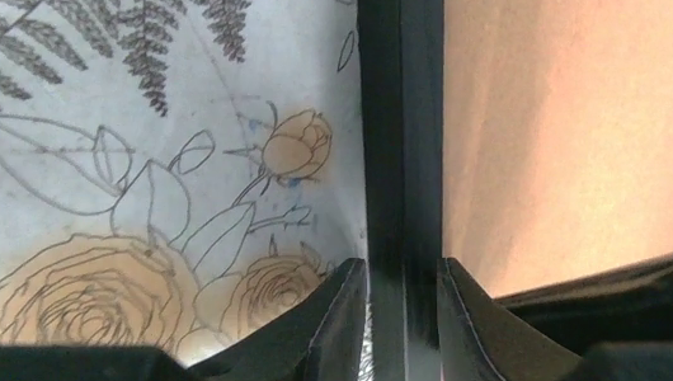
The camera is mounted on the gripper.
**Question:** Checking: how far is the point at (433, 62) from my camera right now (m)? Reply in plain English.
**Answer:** In this image, the depth of the point at (433, 62) is roughly 0.140 meters.

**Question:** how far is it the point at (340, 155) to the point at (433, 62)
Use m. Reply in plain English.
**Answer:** The point at (340, 155) and the point at (433, 62) sit about 0.034 meters from each other.

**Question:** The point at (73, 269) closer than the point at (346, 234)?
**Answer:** yes

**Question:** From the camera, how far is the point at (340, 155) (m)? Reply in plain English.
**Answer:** The picture puts the point at (340, 155) at a depth of 0.140 meters.

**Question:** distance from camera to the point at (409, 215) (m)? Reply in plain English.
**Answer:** Looking through the camera, the point at (409, 215) is about 0.146 meters away.

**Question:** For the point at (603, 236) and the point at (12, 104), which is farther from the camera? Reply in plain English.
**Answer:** Of the pair the point at (603, 236) and the point at (12, 104), the one farther out is the point at (603, 236).

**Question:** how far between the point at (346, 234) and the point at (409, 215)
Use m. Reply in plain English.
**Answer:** The distance of the point at (346, 234) from the point at (409, 215) is about 0.018 meters.

